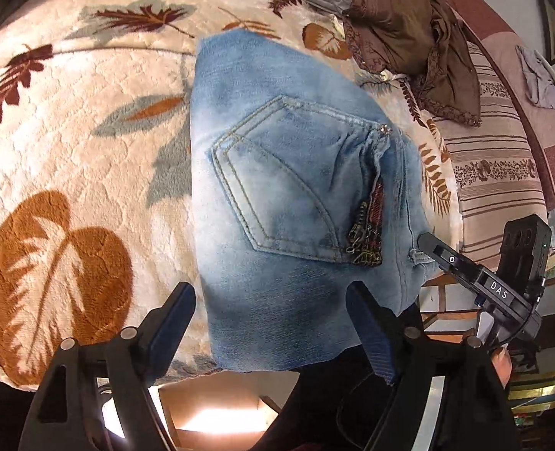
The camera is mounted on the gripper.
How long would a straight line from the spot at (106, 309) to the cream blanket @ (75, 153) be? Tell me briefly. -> Straight line: 10.2 centimetres.
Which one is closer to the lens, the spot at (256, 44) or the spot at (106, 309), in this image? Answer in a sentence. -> The spot at (106, 309) is the nearer one.
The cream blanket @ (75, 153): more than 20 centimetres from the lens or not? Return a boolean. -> false
